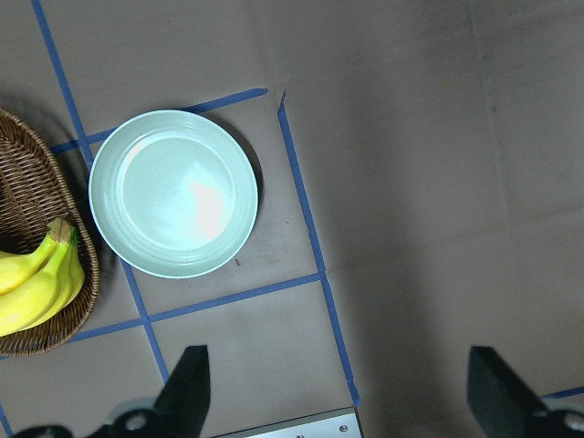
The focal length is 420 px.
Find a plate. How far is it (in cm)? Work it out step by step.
Position in the image: (173, 193)
Endpoints: (89, 194), (258, 194)
Size in the image = 258 - 89 = 169 px
Real size ≈ 19.5 cm
Distance from the camera = focal length * real size / size in the image = 420 * 19.5 / 169 = 48.5 cm
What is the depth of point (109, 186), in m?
0.501
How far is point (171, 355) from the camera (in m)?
0.551
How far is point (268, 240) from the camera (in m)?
0.525
